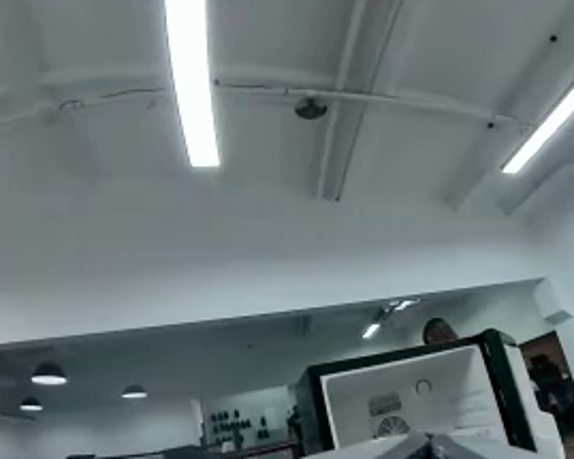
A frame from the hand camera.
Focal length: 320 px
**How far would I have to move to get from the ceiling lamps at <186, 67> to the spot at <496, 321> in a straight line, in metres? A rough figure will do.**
4.3

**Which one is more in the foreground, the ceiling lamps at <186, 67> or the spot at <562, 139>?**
ceiling lamps at <186, 67>

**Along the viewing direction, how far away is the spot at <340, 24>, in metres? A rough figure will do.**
2.2

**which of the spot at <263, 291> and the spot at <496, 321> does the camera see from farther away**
spot at <496, 321>

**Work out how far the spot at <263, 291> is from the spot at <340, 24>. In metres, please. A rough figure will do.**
2.3

